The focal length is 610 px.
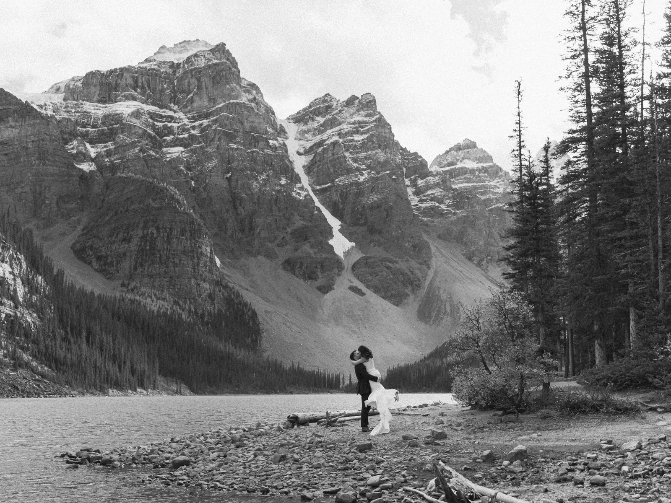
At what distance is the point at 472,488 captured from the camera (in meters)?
13.6

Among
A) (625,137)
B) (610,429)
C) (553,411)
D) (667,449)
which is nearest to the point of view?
(667,449)

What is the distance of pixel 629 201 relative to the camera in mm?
38604

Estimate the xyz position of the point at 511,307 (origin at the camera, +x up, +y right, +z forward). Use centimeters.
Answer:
(-236, 739, 2572)

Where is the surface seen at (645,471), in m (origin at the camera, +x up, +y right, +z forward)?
(-5.21, 7.33, 14.54)

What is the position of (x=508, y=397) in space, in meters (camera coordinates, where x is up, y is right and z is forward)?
(-5.89, 6.99, 24.75)

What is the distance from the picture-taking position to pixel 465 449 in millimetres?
19601

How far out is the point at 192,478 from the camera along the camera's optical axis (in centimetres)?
2033

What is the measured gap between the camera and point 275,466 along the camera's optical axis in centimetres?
2036

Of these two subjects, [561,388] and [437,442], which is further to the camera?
[561,388]

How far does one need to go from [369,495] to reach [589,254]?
32.6 meters

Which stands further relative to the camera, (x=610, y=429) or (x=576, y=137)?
(x=576, y=137)

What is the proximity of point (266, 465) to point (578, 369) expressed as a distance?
158 feet

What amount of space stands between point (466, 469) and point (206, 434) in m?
18.0

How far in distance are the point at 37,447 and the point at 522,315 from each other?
2423 centimetres

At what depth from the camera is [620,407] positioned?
2239 cm

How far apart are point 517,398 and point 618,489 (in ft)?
35.3

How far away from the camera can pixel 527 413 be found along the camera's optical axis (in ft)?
80.1

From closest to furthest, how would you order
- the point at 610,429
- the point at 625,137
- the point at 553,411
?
1. the point at 610,429
2. the point at 553,411
3. the point at 625,137

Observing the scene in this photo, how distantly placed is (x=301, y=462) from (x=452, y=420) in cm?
776

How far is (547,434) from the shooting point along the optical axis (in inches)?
800

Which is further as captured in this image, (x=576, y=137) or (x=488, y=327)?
(x=576, y=137)

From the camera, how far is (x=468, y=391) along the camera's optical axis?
25770mm
